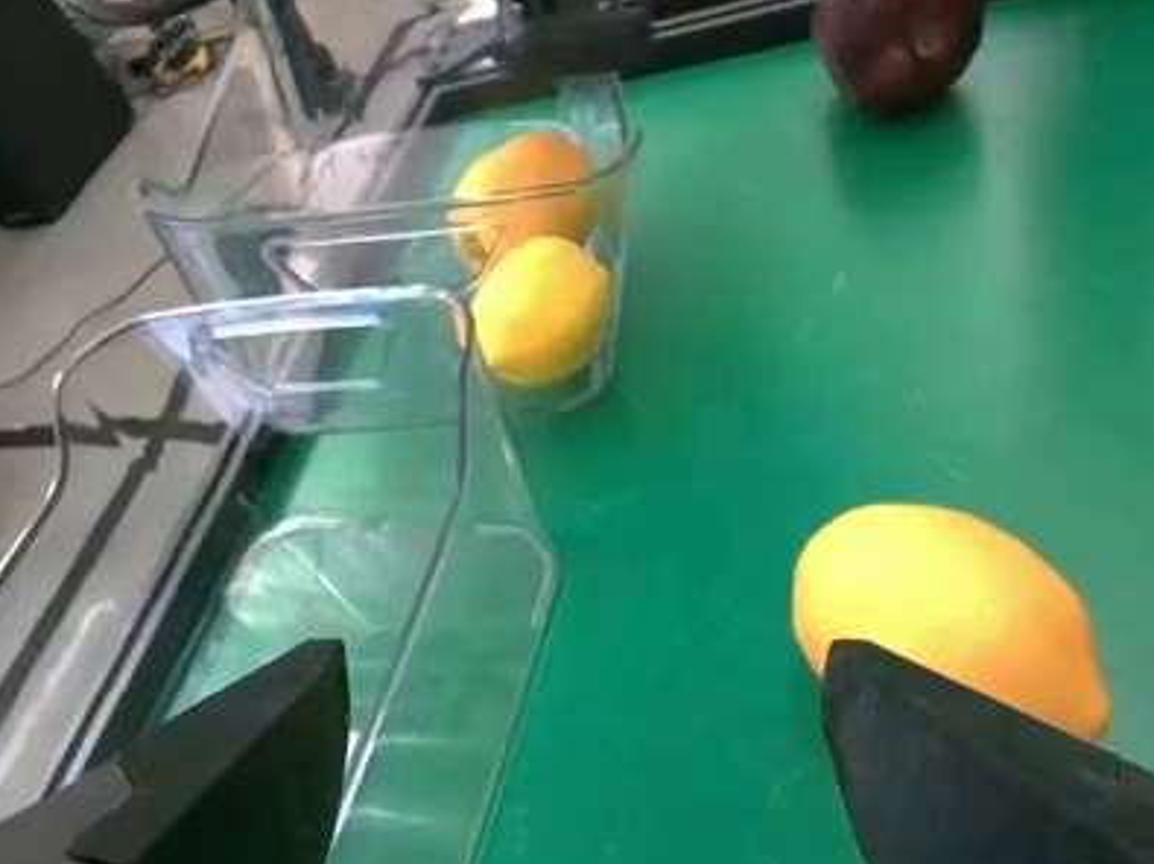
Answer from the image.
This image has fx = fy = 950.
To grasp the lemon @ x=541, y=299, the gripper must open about 5.1cm.
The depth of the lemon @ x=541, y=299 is 35.6cm.
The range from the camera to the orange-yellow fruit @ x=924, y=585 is 22.1cm.
